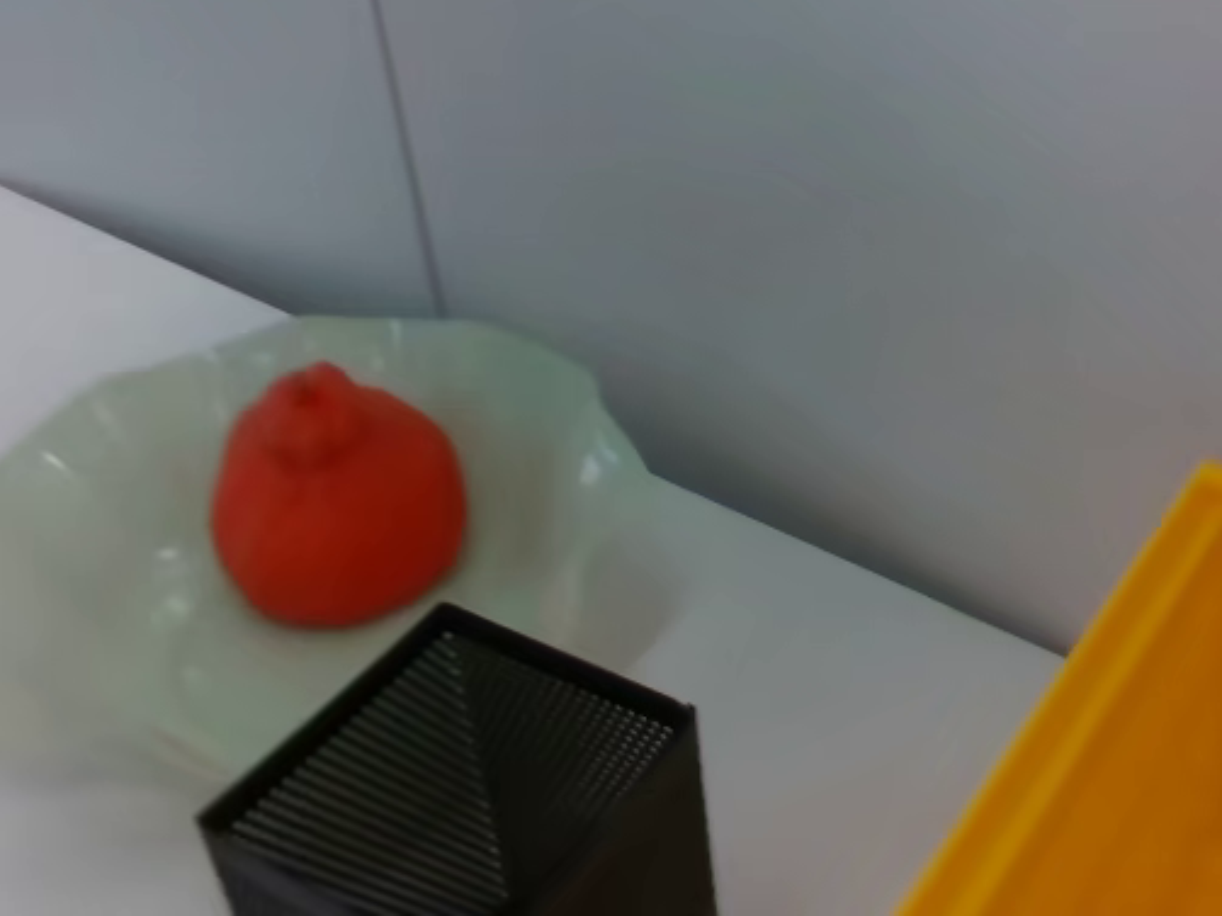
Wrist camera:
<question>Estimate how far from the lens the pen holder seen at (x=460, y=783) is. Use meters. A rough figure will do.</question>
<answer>0.32 m</answer>
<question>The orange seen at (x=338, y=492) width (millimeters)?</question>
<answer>82 mm</answer>
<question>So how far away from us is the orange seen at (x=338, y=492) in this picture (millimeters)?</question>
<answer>463 mm</answer>
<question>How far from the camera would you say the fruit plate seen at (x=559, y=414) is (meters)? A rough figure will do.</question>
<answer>0.53 m</answer>
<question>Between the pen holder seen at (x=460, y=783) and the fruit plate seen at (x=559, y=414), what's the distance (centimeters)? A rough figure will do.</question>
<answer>23 cm</answer>
